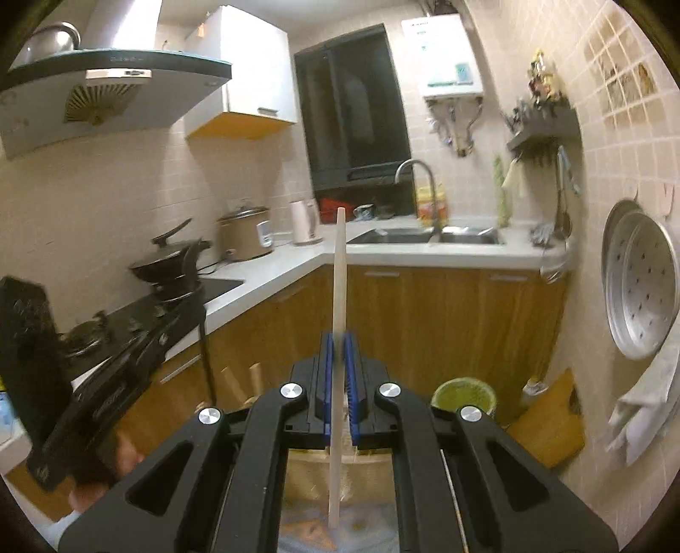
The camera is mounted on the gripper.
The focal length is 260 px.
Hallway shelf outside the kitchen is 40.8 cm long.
Q: Measure how much further back the surface at x=287, y=106 is relative to the surface at x=356, y=499. Use mm. Tell me briefly.
A: The gap is 948mm.
Q: What is the distance between the camera and the surface at x=504, y=169, in mm? Tell me briefly.
A: 1103mm from the camera.
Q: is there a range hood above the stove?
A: Yes, there's a range hood above it at the upper left.
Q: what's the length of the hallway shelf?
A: The hallway shelf is 40.8 cm long.
Q: Which object, the surface at x=477, y=376 or the surface at x=254, y=220, has more distance to the camera? Tell me briefly.
A: The surface at x=254, y=220 is more distant.
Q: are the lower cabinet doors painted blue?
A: No, they're a brown wood finish.
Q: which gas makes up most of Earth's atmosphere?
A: Nitrogen
Q: Which is nearer in depth, the stove near x=138, y=312 or the green bin near x=463, y=396? Tell me briefly.
A: The stove, I think.
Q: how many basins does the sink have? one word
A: Two
